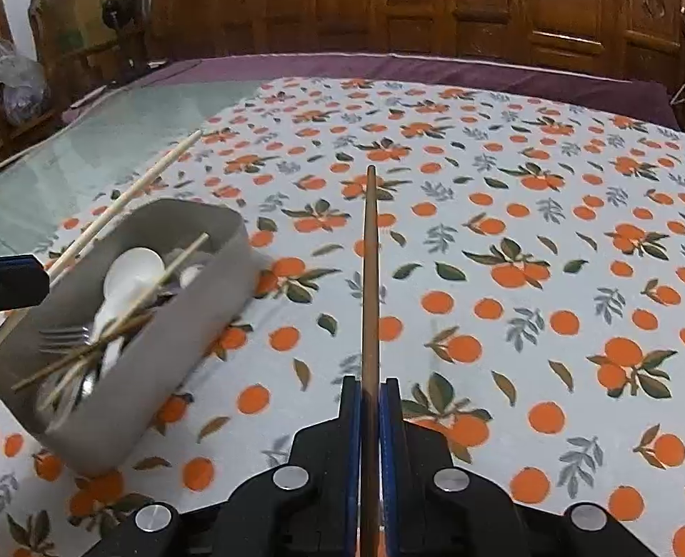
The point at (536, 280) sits 29 centimeters from the camera.
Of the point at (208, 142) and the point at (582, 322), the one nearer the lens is the point at (582, 322).
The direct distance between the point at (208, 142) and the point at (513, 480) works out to 54 centimeters.
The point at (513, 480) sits 19 centimeters from the camera.
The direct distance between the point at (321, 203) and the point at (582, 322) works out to 25 centimeters.
